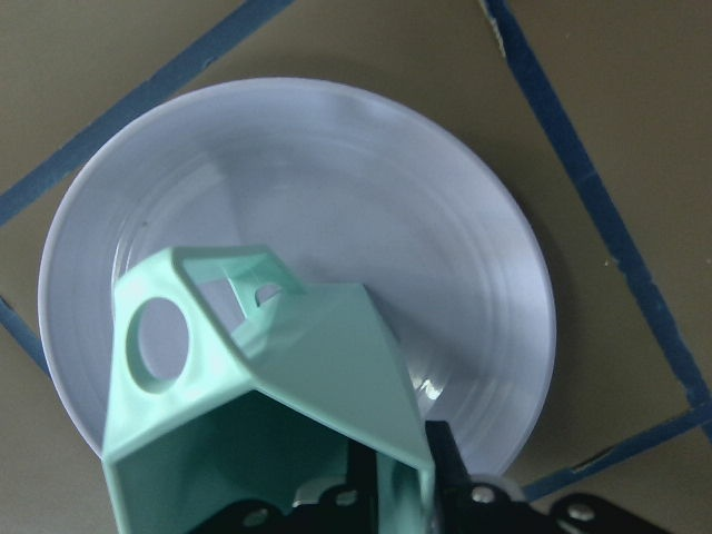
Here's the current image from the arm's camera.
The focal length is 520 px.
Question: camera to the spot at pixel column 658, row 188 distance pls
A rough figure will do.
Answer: About 0.20 m.

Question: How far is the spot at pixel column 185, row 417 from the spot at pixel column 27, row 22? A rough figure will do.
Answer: About 0.17 m.

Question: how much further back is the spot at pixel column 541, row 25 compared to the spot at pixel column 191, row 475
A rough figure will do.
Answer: About 0.03 m.

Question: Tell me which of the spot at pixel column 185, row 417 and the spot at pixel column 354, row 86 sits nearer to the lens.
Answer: The spot at pixel column 185, row 417.

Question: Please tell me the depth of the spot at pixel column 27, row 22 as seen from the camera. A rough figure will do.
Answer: About 0.19 m.

